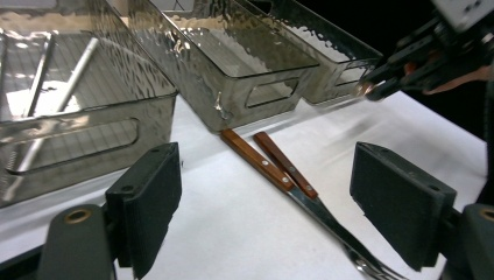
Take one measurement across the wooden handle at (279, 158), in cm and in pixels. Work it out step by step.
Physical size ≈ 9.5 cm
Edge pixels: (257, 133), (313, 197)
Apparent size = √((313 − 257)² + (197 − 133)²) = 85 px
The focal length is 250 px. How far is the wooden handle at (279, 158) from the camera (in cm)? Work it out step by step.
Depth = focal length × physical size / apparent size = 250 × 9.5 / 85 = 27.9 cm
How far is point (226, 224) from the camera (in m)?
0.217
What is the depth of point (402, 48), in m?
0.314
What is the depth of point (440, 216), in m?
0.065
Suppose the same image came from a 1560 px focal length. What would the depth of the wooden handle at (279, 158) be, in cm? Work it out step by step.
Depth = focal length × physical size / apparent size = 1560 × 9.5 / 85 = 174.4 cm
